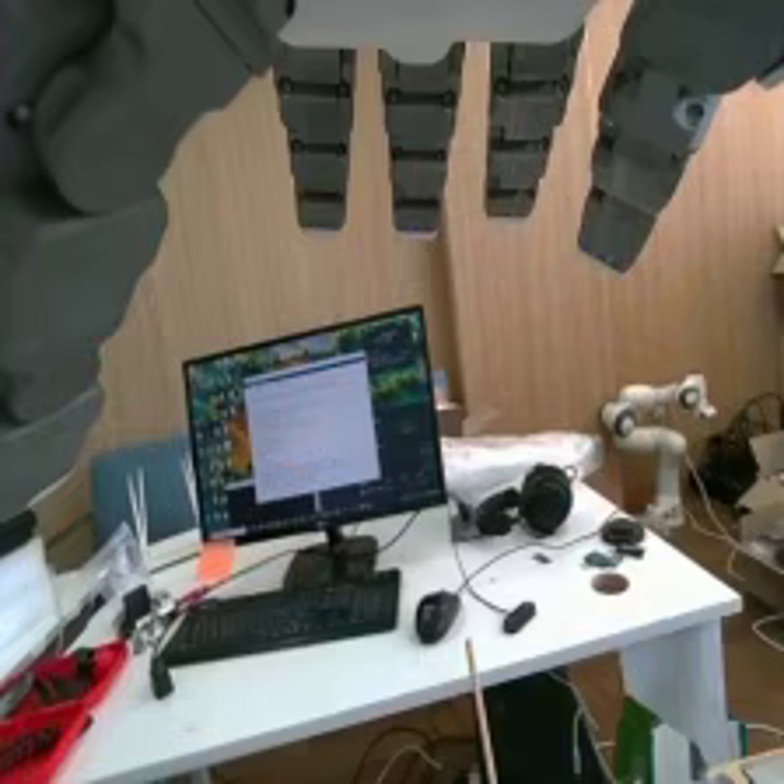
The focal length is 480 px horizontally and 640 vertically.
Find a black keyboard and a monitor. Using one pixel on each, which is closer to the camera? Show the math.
Black keyboard: pixel (215, 631), depth: about 89.9 cm
Monitor: pixel (330, 428), depth: about 104.3 cm
Comparison: 89.9 < 104.3
Answer: black keyboard
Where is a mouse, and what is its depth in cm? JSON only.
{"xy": [435, 614], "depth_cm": 78.0}
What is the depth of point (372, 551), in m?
1.071
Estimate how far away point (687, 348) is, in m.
2.858
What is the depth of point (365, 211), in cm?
279.5
